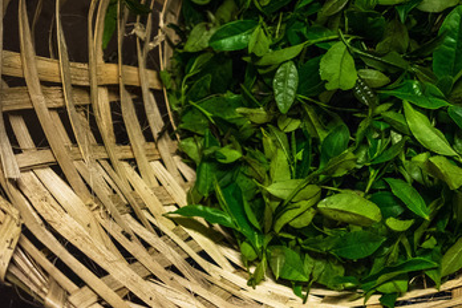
From the lens, the point at column 363, row 236 is about 59.0cm away.
Relative to the camera, the pile of tea leaves at column 392, row 78 sits at a depth of 62.3cm.
The green tea leaf at column 453, row 45 appears at a camera distance of 59.5cm.
The photo places the point at column 377, row 222 at a depth of 59.3cm.
The z-distance from the camera to the point at column 78, row 155 is 59.6cm.
From the look of it, the point at column 417, row 17 is 63.3cm from the camera.
The distance from the green tea leaf at column 453, row 45 to the pile of tea leaves at column 392, row 78 is 5.6cm.
